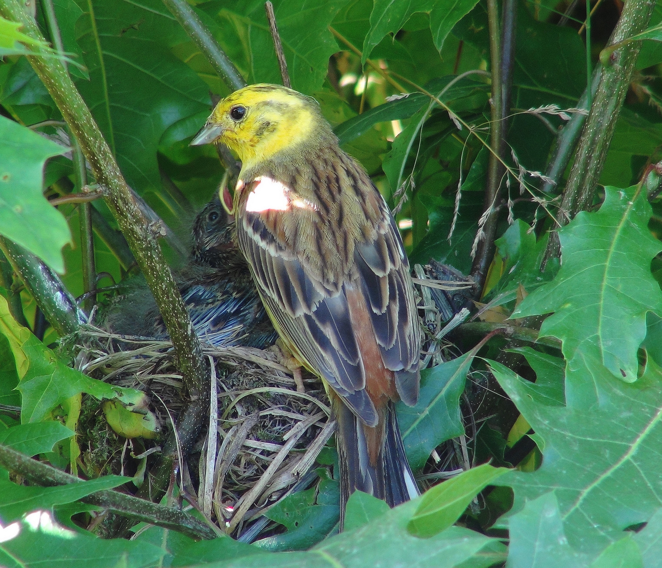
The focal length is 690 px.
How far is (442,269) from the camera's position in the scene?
314 cm

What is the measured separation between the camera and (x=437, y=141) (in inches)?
130

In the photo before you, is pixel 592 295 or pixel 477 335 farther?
pixel 477 335

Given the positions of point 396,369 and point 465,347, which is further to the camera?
point 465,347

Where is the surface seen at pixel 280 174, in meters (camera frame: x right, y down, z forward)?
(-0.24, -0.51, 3.23)

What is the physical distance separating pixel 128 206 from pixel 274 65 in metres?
1.89

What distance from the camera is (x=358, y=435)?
247 cm

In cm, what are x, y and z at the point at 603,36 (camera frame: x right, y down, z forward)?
(150, -136, 379)

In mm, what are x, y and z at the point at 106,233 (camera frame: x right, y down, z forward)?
(-1095, -245, 3367)

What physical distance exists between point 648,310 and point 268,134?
206cm

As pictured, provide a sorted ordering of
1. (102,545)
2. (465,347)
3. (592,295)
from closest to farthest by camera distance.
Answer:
(102,545)
(592,295)
(465,347)

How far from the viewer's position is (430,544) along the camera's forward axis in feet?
4.26

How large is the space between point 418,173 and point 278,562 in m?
2.30

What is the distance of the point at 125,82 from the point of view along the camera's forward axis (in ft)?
11.0

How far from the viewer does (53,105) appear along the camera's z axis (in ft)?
10.2

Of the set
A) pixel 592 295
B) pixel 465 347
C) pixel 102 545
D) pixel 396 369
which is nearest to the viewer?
pixel 102 545

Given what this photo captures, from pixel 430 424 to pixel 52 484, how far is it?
1323 millimetres

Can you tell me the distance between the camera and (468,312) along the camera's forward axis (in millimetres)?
2859

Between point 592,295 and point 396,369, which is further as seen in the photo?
point 396,369

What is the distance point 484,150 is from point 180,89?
4.95ft

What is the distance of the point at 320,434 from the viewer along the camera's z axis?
267 cm

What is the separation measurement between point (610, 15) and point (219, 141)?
2.27 metres

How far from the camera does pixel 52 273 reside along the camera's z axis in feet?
8.11
